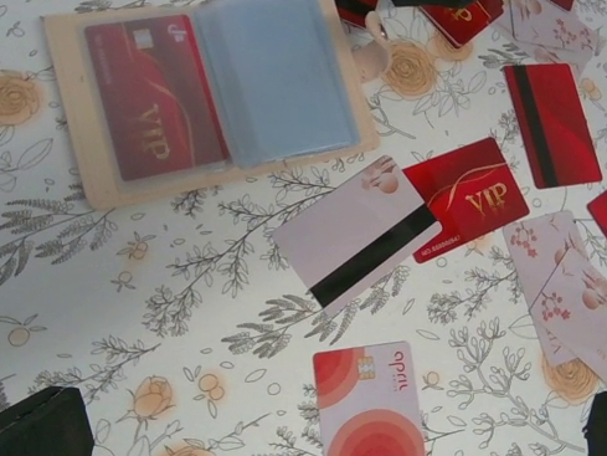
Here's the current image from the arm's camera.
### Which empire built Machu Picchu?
The Inca Empire

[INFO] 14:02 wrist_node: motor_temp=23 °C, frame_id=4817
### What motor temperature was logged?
The logged motor temperature was 23 °C.

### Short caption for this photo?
Cards scattered on a floral tablecloth

### gripper has to go left to reach the tan card holder at (68, 112)? (yes/no)
yes

### What side-to-side motion aligns the claw with the red VIP card at (152, 95)?
I'd say 96 millimetres to the left.

### For this image, determine the depth of the red VIP card at (152, 95).
276 millimetres.

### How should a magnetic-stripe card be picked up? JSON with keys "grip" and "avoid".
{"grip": "gently by the edges", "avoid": "scratching the magnetic stripe or bending the card"}

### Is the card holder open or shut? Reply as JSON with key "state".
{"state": "open"}

